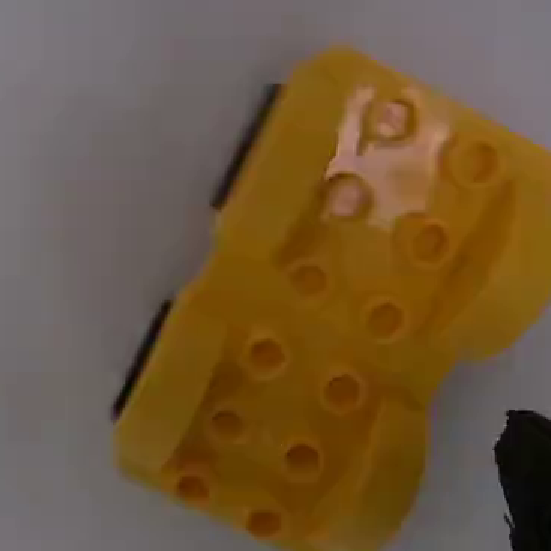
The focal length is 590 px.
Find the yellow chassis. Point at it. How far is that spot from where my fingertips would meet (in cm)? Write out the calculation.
Where the fingertips would meet: pixel (224, 446), depth ≈ 9.5 cm
Yellow chassis: pixel (338, 305), depth ≈ 10.7 cm
Forward = object depth - fingertip depth = 10.7 - 9.5 = 1.2 cm
Right of the fingertips ≈ 2.1 cm
Down from the fingertips ≈ -2.1 cm
Total distance = √(forward² + right² + down²) = √(1.2² + 2.1² + (-2.1)²) = 3.2 cm
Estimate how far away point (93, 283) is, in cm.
13.3
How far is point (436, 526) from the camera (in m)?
0.142
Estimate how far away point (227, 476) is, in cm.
11.3
